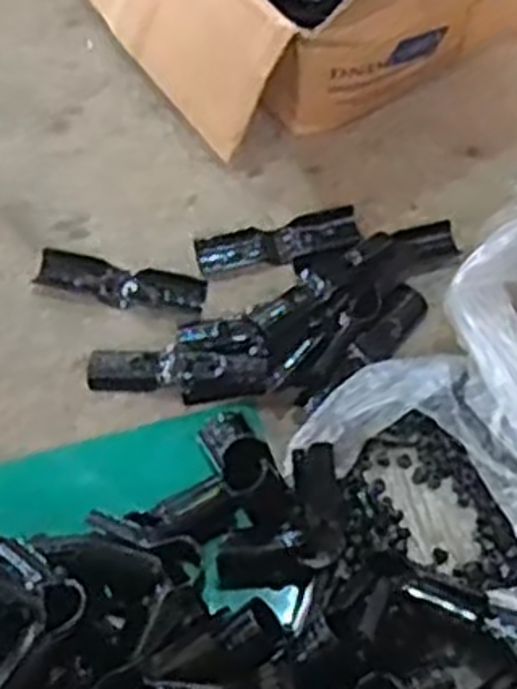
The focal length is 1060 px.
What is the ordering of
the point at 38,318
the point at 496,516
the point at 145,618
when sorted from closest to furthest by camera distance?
the point at 145,618, the point at 496,516, the point at 38,318

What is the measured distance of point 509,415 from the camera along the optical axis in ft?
2.248

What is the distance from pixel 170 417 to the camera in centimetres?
76.8

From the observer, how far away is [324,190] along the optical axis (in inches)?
33.47

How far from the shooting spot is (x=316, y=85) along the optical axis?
2.666 feet

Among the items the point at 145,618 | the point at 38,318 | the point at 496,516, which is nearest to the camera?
the point at 145,618

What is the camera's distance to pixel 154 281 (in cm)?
80.5

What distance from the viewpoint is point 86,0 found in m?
0.920

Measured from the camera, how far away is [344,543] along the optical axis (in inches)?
27.35

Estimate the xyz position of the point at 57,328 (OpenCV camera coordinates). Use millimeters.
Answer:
(-148, -13, 787)

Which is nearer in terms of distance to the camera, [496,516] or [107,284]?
[496,516]

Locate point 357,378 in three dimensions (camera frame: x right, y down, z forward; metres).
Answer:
(0.069, 0.023, 0.732)

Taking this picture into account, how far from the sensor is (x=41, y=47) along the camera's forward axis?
918mm

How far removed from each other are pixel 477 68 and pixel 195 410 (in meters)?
0.393

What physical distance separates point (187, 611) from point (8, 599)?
104mm

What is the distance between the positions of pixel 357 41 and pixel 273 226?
0.155 m

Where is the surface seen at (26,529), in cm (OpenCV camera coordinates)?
(-15.6, 12.4, 73.0)

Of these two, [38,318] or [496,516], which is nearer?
[496,516]

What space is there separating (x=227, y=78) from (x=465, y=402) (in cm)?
31.4

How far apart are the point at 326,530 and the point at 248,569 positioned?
0.184 ft

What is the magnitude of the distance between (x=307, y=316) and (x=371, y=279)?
5.7cm

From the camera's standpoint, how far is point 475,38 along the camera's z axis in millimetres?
861
